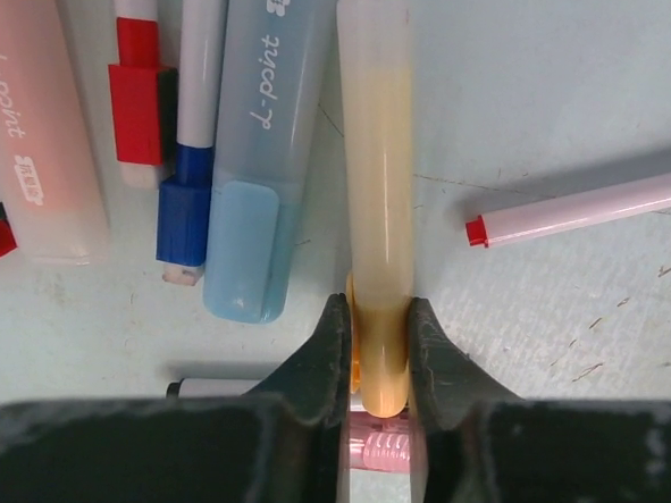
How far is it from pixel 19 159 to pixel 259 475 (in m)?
0.127

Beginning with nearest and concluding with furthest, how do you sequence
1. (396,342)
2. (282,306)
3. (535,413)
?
(535,413) < (396,342) < (282,306)

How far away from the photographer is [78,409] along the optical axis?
0.118ft

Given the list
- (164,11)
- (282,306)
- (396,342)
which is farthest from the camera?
(282,306)

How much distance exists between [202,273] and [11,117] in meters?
0.059

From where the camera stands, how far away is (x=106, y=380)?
0.580 feet

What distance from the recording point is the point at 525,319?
0.499 feet

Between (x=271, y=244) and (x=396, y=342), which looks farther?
(x=271, y=244)

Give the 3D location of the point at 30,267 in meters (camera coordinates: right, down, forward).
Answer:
(-0.092, 0.005, 0.160)

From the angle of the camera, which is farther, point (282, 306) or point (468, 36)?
point (282, 306)

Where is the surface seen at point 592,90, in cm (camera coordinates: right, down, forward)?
(6.7, -4.2, 12.0)

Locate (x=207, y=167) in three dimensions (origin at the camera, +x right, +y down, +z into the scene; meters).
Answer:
(-0.032, -0.022, 0.130)

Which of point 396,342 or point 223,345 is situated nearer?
point 396,342

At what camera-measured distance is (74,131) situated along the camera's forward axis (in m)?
0.131

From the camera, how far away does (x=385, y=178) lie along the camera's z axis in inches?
4.47

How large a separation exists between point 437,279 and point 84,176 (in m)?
0.102

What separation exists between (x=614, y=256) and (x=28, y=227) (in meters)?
0.166

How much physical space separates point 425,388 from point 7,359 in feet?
0.518

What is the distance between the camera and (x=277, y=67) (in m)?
0.121

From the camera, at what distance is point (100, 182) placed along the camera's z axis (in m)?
0.145

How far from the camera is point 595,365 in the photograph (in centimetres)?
15.7

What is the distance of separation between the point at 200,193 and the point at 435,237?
6.6cm

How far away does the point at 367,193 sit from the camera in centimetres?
11.6
